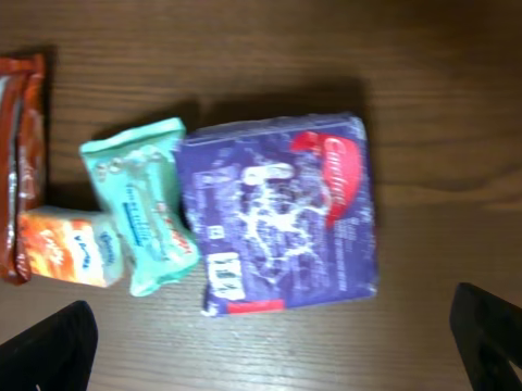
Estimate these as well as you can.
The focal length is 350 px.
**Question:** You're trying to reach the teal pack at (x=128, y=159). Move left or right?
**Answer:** left

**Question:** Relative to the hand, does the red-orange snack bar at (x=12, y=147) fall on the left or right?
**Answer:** left

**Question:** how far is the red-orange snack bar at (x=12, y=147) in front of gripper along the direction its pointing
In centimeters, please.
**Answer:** 17.5 centimeters

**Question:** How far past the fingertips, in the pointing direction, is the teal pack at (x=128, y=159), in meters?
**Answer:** 0.156 meters

